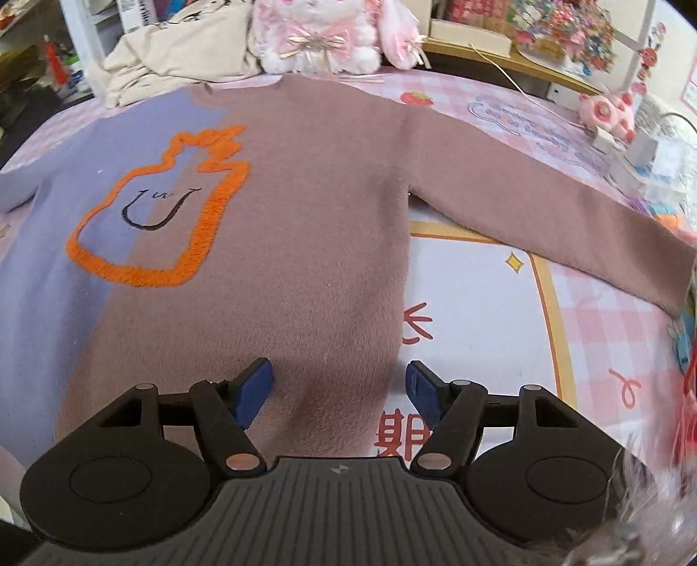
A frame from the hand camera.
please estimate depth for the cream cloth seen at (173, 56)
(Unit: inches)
around 13.3 in

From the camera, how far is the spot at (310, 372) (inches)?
around 6.2 in

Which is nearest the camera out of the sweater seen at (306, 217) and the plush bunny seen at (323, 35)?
the sweater

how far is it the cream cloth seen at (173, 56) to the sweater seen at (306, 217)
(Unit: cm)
around 39.2 cm

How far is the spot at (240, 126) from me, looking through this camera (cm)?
around 27.0 cm

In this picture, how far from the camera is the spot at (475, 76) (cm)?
around 37.0 cm

